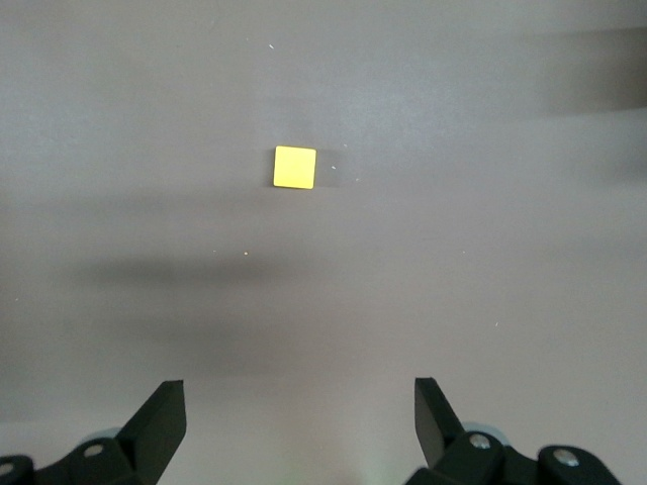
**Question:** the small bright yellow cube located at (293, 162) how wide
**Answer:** Approximately 4.9 cm.

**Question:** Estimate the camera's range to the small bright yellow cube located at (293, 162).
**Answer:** Approximately 48.2 cm.

